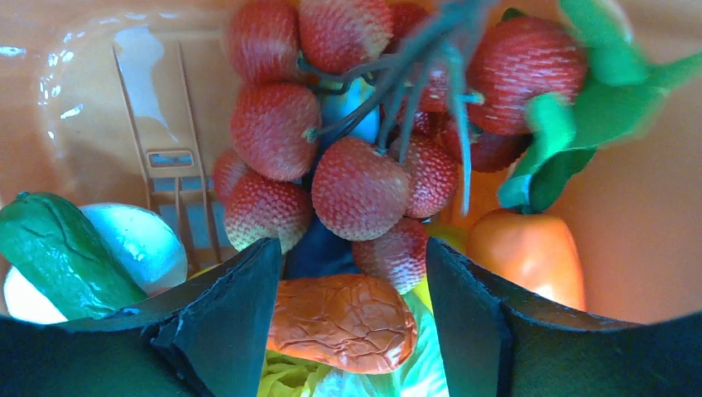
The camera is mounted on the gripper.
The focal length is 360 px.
From the viewpoint of this photo, pixel column 30, row 362 is 4.0 cm away.
Pixel column 30, row 169 appears at a camera distance of 18.1 cm.
The actual distance between pixel column 30, row 169 and pixel column 194, row 265 is close to 9.9 cm.
Looking through the camera, pixel column 50, row 236 is about 14.3 cm away.
The image puts pixel column 277, row 226 at a depth of 15.7 cm.
